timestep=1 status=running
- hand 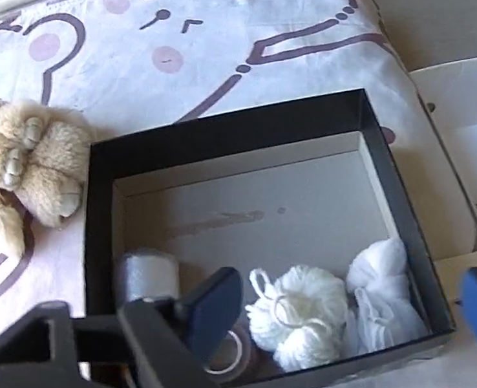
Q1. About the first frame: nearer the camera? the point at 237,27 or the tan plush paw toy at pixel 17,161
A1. tan plush paw toy at pixel 17,161

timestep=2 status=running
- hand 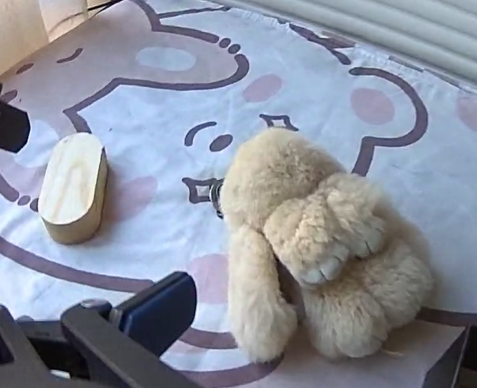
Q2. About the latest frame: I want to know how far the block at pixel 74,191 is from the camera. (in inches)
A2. 13.3

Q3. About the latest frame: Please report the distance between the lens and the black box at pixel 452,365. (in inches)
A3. 8.4

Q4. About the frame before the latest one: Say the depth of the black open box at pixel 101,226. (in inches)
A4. 12.6

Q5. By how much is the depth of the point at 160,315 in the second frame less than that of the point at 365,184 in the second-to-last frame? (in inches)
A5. 9.4

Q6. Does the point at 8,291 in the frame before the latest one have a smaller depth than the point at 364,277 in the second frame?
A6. No

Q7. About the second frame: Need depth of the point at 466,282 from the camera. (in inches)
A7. 12.2

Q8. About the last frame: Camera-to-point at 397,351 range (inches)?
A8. 10.9

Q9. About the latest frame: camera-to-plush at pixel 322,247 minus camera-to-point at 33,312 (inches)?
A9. -1.6

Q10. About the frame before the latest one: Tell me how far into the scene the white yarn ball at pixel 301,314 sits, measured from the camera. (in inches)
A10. 10.3

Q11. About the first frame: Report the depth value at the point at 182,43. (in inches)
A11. 19.0

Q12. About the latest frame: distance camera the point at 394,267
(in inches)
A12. 10.4

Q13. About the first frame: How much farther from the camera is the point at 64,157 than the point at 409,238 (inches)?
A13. 3.6

